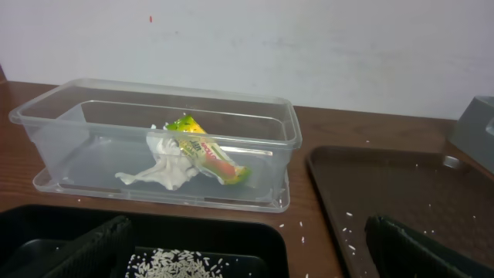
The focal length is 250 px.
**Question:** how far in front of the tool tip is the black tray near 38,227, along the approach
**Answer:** The approach depth from the fingertips to the black tray near 38,227 is about 11.5 cm.

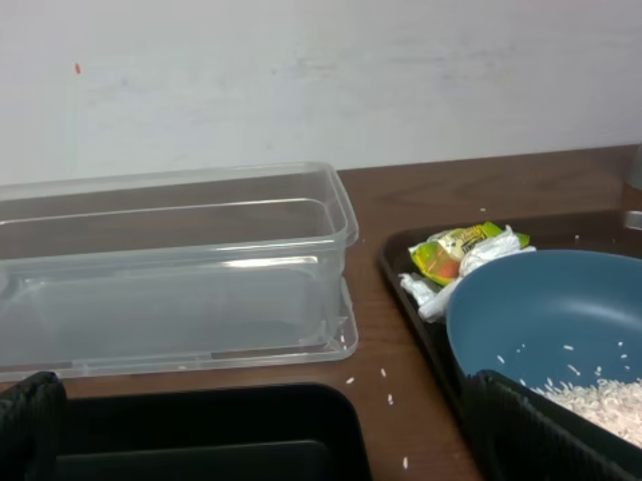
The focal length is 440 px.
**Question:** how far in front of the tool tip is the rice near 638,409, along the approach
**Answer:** The approach depth from the fingertips to the rice near 638,409 is about 11.5 cm.

